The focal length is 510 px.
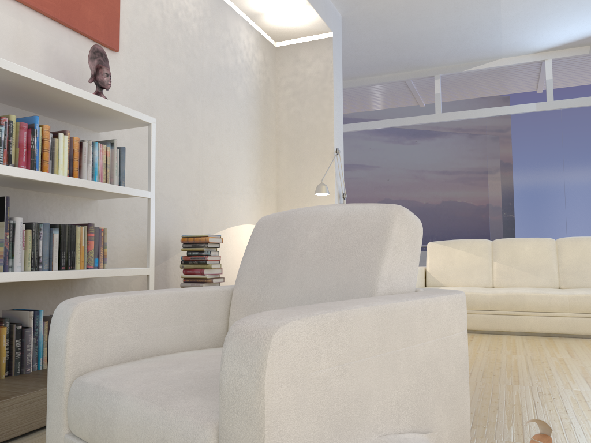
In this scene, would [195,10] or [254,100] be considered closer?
[195,10]

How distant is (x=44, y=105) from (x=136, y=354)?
1.81 m

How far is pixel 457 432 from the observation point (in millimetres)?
1410

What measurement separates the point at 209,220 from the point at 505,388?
282cm

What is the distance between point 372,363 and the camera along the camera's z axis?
3.66 feet

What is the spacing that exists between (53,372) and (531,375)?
2551 mm

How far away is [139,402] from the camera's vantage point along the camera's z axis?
115 centimetres

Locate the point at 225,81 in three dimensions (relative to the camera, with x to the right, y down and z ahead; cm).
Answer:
(-68, -135, 493)

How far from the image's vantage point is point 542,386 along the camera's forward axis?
8.74ft

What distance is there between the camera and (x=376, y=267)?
1453mm

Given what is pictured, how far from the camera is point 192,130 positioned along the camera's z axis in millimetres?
4384

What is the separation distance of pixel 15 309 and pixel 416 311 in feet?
6.82

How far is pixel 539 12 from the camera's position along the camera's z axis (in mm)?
6129

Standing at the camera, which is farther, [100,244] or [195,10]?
[195,10]

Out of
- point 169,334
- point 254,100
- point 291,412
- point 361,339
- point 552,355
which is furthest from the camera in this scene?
point 254,100

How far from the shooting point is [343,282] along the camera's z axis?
1.50m

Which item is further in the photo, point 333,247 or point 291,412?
point 333,247

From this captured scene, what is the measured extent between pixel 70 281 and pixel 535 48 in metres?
6.85

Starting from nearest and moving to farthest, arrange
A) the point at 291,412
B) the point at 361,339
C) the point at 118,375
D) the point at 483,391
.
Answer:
the point at 291,412 < the point at 361,339 < the point at 118,375 < the point at 483,391

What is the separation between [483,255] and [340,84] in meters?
2.55

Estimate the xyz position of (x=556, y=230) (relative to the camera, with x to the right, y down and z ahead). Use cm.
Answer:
(364, 12, 714)

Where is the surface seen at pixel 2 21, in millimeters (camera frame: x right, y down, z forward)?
(-1571, -1074, 2740)

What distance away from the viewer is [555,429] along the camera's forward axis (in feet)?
6.59
